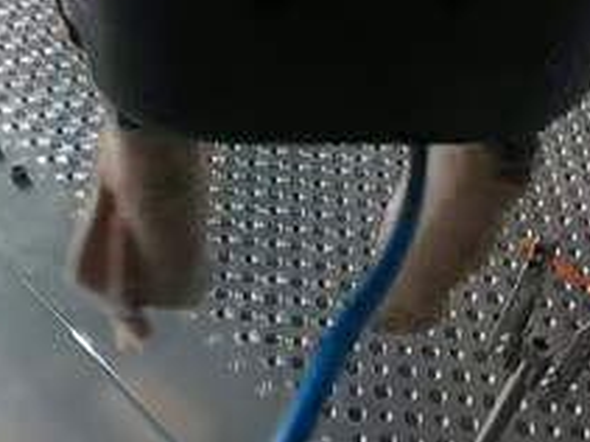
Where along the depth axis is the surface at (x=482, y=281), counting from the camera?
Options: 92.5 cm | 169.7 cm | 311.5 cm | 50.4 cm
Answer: 50.4 cm
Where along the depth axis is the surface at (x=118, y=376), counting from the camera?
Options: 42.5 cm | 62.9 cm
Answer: 42.5 cm
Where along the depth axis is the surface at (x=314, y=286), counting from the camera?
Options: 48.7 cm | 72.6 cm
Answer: 48.7 cm
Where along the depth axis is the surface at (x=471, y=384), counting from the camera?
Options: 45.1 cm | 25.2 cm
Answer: 45.1 cm
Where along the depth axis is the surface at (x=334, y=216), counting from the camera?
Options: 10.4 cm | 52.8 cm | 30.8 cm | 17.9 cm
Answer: 52.8 cm
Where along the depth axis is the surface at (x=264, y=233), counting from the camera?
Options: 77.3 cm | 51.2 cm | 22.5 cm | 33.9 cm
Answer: 51.2 cm
